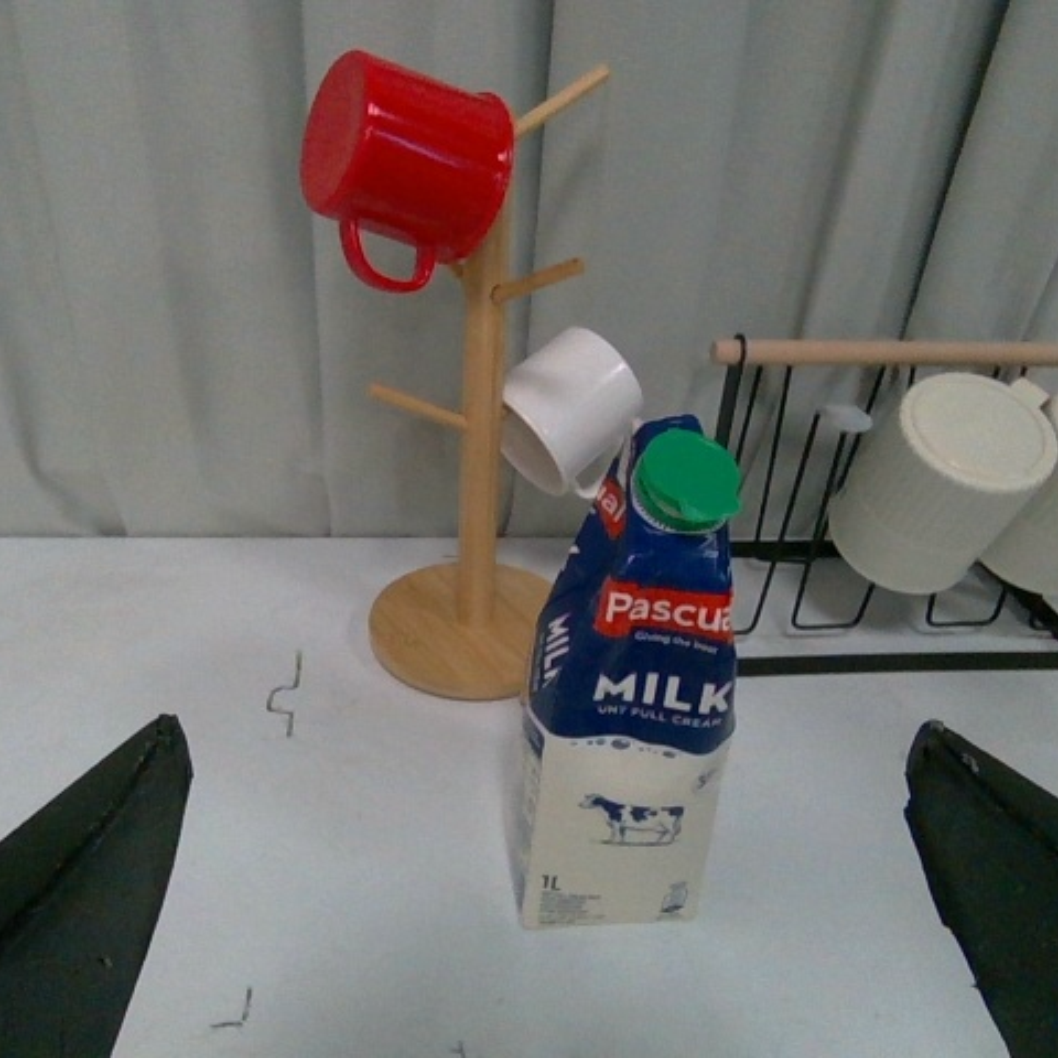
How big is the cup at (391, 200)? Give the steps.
Real size ≈ 8.6 cm
Endpoints: (365, 281), (431, 78)
Apparent size = √((431 - 365)² + (281 - 78)²) = 213 px
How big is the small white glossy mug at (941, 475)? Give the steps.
Real size ≈ 12.4 cm
Endpoints: (860, 570), (1023, 382)
Apparent size = √((1023 - 860)² + (570 - 382)²) = 249 px
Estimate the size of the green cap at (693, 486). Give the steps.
Real size ≈ 3.4 cm
Endpoints: (640, 456), (738, 512)
Apparent size = √((738 - 640)² + (512 - 456)²) = 113 px
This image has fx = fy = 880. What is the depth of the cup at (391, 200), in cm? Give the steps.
Distance from the camera = focal length × real size / apparent size = 880 × 8.6 / 213 = 35.5 cm
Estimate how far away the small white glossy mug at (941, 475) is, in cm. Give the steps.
Distance from the camera = focal length × real size / apparent size = 880 × 12.4 / 249 = 43.8 cm
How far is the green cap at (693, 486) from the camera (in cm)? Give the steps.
Distance from the camera = focal length × real size / apparent size = 880 × 3.4 / 113 = 26.5 cm
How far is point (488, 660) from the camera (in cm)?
49.8
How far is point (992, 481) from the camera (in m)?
0.41
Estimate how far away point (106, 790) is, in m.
0.08
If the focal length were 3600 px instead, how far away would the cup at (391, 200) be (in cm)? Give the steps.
Distance from the camera = focal length × real size / apparent size = 3600 × 8.6 / 213 = 145.4 cm
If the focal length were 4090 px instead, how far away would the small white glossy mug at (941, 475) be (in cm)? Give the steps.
Distance from the camera = focal length × real size / apparent size = 4090 × 12.4 / 249 = 203.7 cm
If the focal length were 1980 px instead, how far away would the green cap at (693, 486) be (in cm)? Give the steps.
Distance from the camera = focal length × real size / apparent size = 1980 × 3.4 / 113 = 59.6 cm
